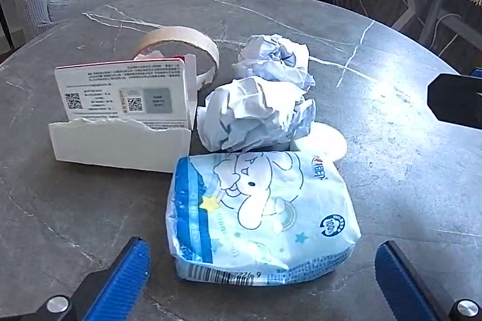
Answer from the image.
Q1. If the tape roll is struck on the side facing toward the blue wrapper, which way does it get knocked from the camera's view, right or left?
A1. Left

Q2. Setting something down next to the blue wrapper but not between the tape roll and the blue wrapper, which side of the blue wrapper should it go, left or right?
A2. Right

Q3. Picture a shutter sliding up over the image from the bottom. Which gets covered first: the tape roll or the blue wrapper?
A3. The blue wrapper

